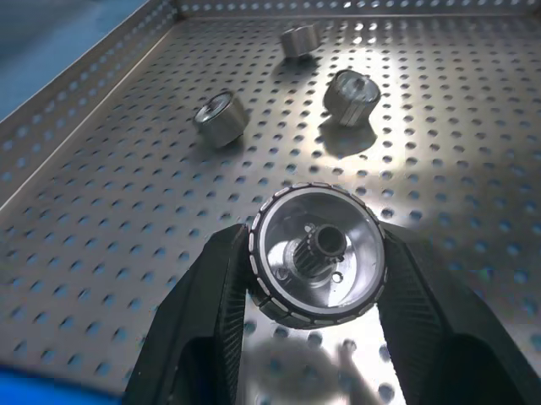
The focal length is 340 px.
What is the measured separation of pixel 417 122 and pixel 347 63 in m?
0.10

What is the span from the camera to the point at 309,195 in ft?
0.31

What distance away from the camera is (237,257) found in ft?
0.29

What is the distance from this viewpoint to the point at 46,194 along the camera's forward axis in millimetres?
234

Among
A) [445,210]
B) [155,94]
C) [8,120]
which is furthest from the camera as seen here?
[155,94]

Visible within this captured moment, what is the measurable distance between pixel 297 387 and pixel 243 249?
0.07 m

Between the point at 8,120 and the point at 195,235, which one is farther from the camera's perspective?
the point at 8,120

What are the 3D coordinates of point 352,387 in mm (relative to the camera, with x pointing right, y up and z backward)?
(33, -72, -131)

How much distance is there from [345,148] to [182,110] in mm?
147

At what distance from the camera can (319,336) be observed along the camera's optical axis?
0.15 metres

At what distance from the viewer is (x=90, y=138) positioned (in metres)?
0.27

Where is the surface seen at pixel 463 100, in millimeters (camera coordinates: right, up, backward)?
(145, 80, -244)

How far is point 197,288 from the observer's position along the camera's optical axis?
2.82 inches

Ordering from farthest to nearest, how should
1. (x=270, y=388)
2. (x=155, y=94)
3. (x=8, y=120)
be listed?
(x=155, y=94)
(x=8, y=120)
(x=270, y=388)

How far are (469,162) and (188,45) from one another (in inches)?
12.28

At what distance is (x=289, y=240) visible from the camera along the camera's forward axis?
97mm

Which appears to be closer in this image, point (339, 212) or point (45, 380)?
point (339, 212)

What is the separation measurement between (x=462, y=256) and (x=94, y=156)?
0.848 ft

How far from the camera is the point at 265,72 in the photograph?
30.9 cm

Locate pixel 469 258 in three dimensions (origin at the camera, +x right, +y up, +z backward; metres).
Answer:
(0.098, -0.025, -0.162)

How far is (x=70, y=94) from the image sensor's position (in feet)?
0.89

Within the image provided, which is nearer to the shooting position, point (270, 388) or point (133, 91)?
point (270, 388)

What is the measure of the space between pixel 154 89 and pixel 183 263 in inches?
8.15
